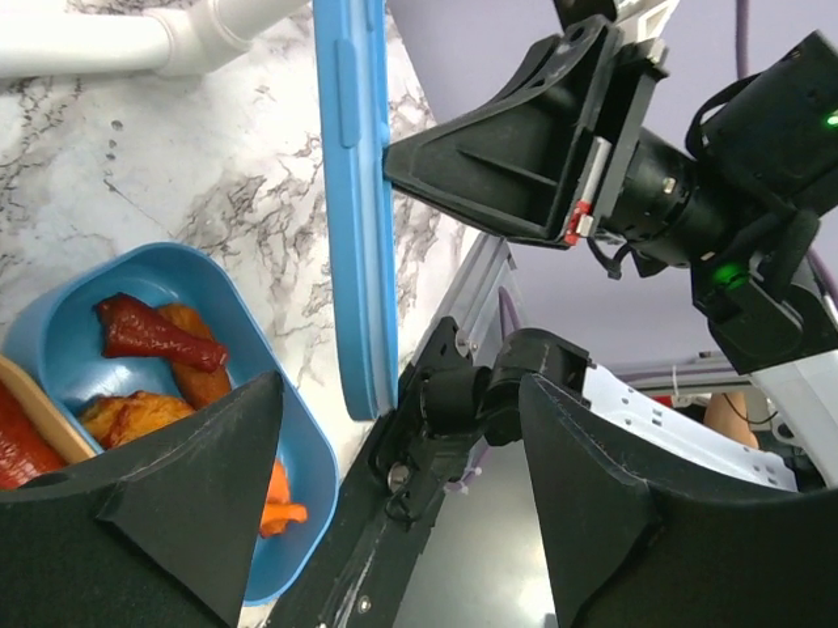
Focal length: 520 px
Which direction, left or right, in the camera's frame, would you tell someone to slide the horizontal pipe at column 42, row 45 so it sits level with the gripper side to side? right
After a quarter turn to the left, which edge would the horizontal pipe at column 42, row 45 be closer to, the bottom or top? bottom
